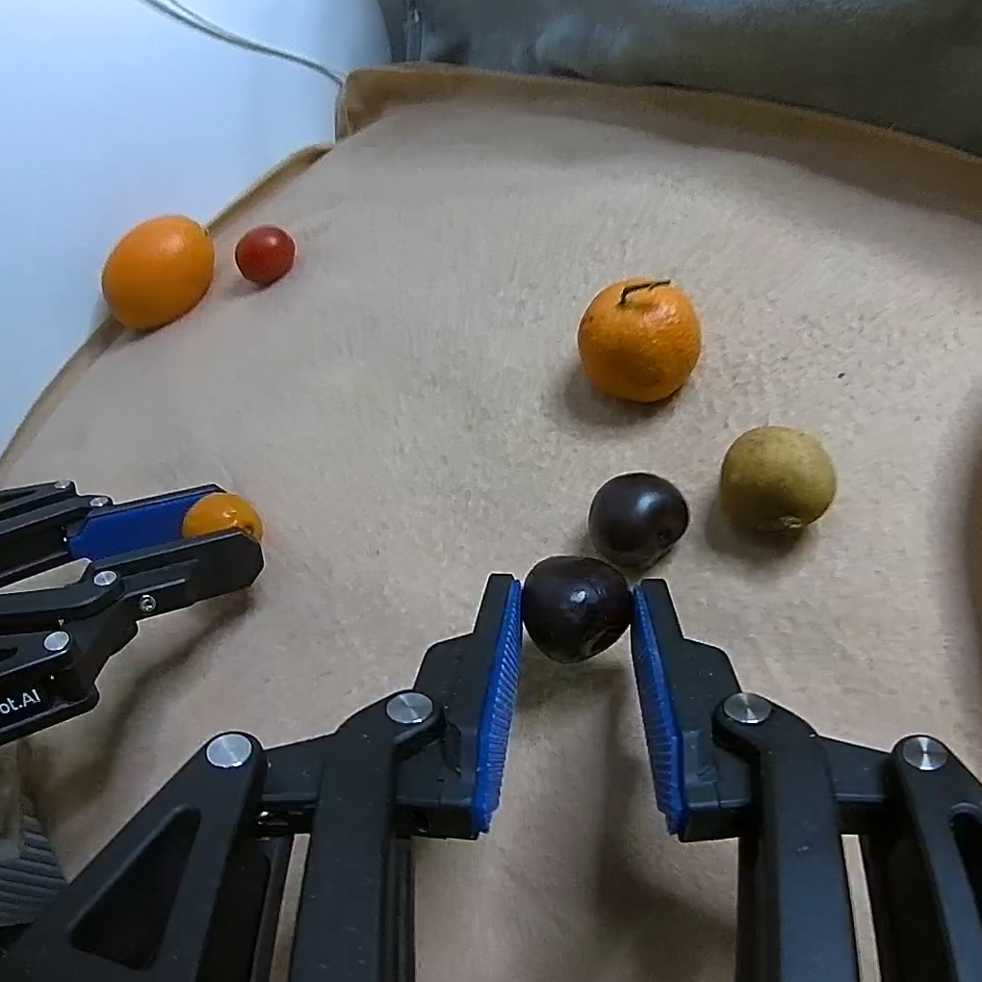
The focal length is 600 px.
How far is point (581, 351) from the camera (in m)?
0.174
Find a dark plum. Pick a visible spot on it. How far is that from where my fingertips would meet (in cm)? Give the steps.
Where the fingertips would meet: pixel (573, 609), depth ~ 12.9 cm
Dark plum: pixel (575, 623), depth ~ 11.3 cm
Forward = object depth - fingertip depth = 11.3 - 12.9 = -1.6 cm
Right of the fingertips ~ 0.0 cm
Down from the fingertips ~ -0.2 cm
Straight-line distance = sqrt(forward**2 + right**2 + down**2) = sqrt((-1.6)**2 + 0.0**2 + (-0.2)**2) = 1.6 cm
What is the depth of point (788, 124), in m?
0.238
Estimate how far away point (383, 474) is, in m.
0.185
